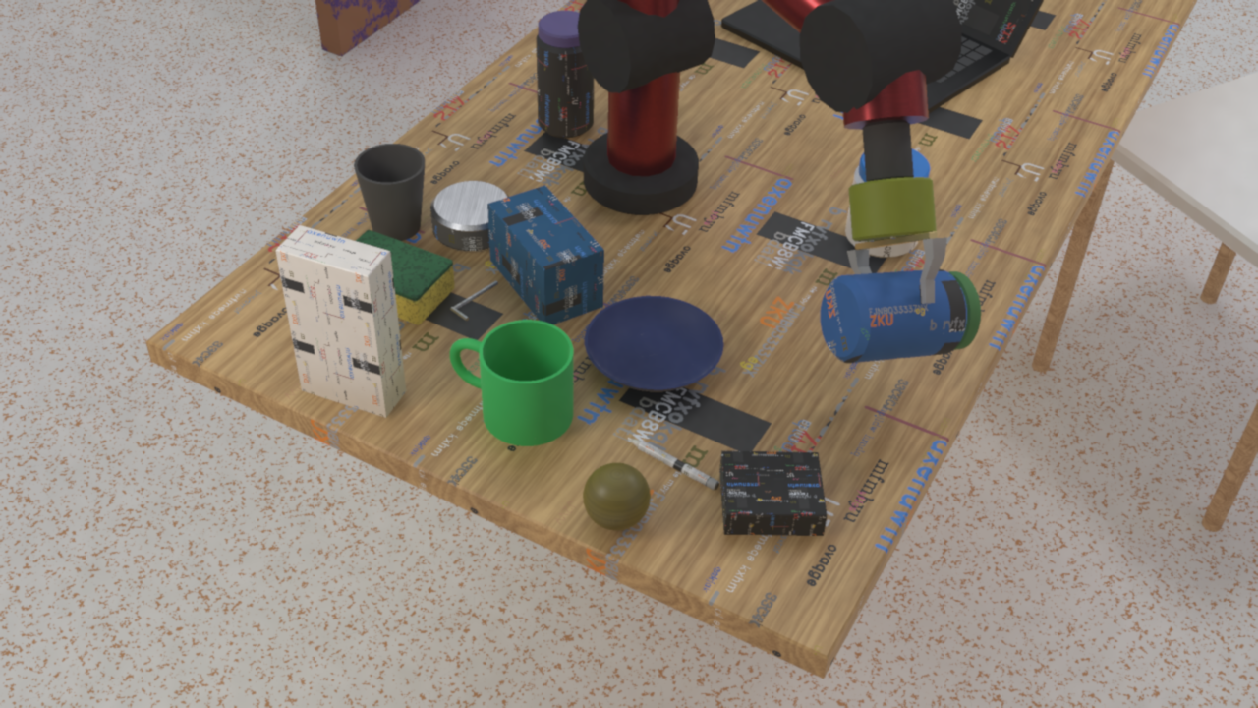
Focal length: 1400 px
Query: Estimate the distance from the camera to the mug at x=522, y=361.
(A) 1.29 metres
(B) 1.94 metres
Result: A
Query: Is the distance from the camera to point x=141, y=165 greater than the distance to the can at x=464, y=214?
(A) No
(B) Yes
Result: B
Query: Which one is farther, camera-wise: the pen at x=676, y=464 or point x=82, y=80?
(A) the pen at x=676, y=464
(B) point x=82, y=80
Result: B
